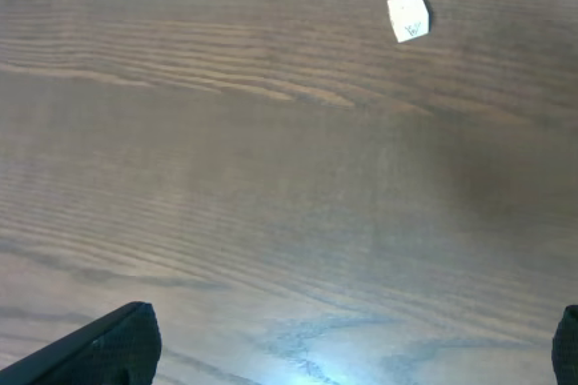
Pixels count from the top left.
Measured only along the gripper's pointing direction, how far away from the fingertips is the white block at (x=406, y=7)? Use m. 0.350 metres
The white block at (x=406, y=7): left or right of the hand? Right
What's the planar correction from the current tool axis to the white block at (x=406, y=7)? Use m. Right 0.049 metres; up 0.036 metres
